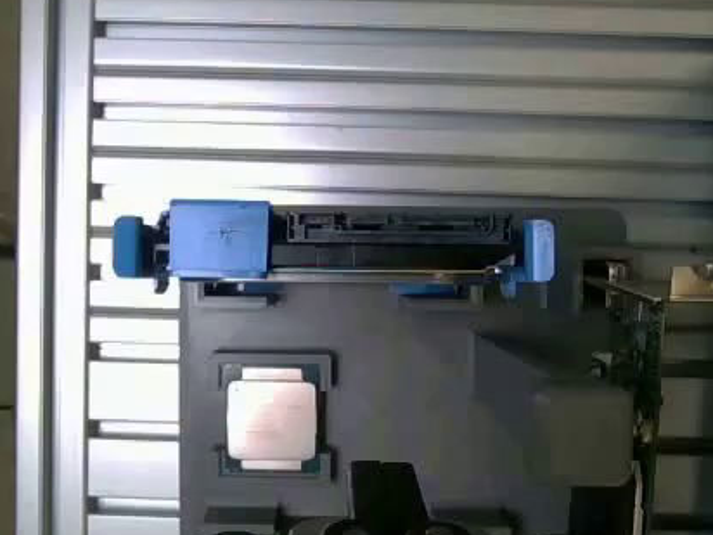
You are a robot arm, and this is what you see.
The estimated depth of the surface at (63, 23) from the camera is 0.34 metres.
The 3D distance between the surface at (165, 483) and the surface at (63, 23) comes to 0.24 metres.
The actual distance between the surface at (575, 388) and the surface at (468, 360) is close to 0.14 metres.
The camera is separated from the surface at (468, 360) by 0.33 metres.
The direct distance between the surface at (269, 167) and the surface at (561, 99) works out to 0.15 metres.
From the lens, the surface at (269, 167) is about 0.34 metres away.
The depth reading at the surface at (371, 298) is 0.33 metres.
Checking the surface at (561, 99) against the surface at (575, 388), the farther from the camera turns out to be the surface at (561, 99).
